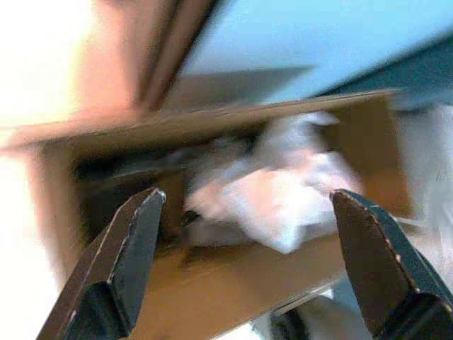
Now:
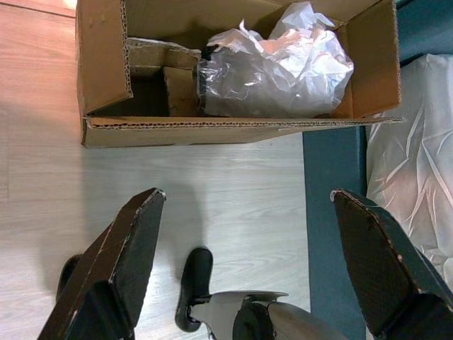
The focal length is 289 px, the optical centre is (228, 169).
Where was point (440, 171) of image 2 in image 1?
out of view
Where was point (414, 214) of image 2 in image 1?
out of view
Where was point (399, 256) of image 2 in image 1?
on the gripper
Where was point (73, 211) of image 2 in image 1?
hidden
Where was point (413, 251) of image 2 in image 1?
on the gripper
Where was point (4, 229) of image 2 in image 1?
out of view
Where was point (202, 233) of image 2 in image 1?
hidden
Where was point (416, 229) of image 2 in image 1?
out of view
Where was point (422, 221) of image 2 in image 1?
out of view
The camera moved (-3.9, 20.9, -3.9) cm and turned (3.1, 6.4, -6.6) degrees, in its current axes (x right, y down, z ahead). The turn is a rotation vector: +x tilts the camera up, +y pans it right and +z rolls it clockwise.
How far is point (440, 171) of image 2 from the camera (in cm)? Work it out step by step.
In image 1: out of view, so can't triangulate
Depth by eye ≈ 54.1 cm
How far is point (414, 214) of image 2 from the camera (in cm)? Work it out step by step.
In image 1: out of view, so can't triangulate
Depth by eye ≈ 57.3 cm
